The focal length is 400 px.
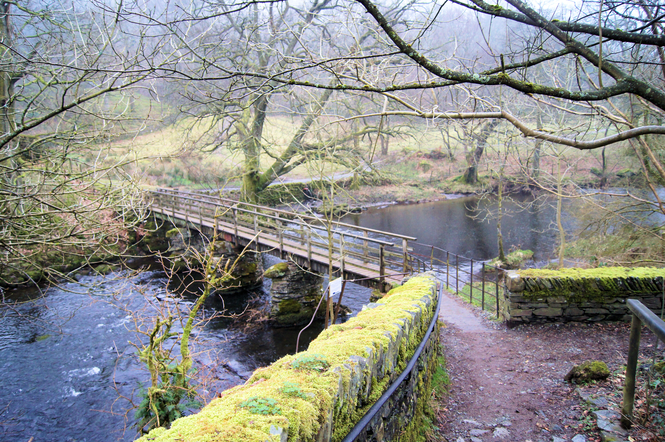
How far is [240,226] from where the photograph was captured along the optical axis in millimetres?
13742

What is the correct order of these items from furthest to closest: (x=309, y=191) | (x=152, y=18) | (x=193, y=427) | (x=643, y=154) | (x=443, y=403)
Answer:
(x=309, y=191), (x=643, y=154), (x=443, y=403), (x=152, y=18), (x=193, y=427)

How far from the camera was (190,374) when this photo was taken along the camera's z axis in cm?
559

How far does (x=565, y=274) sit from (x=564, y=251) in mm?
7927

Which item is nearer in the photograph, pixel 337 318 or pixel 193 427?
pixel 193 427

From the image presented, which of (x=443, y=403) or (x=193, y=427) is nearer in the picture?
(x=193, y=427)

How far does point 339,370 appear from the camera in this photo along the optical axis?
2541 mm

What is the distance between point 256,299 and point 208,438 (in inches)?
443

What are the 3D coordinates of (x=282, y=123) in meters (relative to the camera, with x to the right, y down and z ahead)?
(-2.76, -5.44, 22.36)

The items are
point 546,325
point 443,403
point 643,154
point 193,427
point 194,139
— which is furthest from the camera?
point 194,139

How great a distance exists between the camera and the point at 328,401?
2264mm

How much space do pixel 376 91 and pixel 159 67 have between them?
1.86 m

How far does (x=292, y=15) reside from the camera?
1644 centimetres

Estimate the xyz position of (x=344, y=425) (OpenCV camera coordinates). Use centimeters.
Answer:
(8, 127, 250)

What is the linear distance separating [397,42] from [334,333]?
2454 millimetres

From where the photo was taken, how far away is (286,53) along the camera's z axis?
13.4 meters

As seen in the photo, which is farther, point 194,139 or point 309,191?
point 309,191

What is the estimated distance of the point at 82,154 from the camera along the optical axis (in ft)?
21.9

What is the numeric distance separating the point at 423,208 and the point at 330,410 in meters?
24.0

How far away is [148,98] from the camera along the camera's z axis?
103 ft

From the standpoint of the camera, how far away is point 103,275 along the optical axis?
5438mm

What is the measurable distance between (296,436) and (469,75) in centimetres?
288

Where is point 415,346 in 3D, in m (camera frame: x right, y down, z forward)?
(0.84, 1.28, 4.08)
